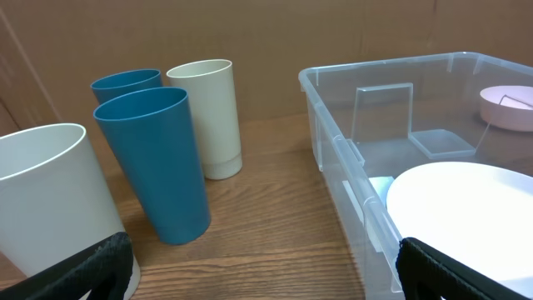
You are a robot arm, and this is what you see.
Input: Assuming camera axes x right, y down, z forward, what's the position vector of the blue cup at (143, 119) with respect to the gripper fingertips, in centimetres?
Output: (-10.5, -6.1, 13.6)
